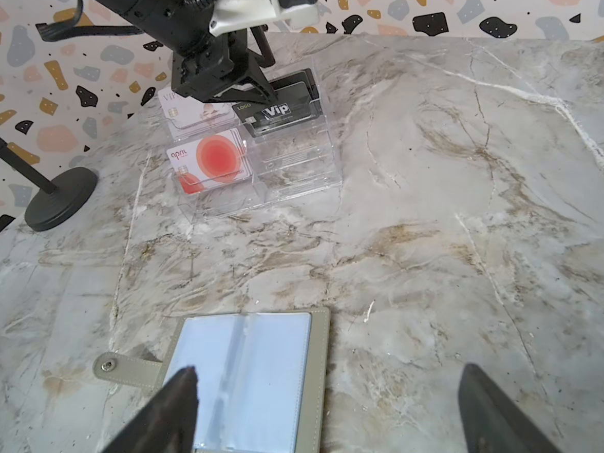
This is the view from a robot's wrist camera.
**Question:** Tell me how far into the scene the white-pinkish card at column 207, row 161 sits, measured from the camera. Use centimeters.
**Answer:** 40.8 centimeters

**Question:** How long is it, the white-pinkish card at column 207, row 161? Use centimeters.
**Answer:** 9.1 centimeters

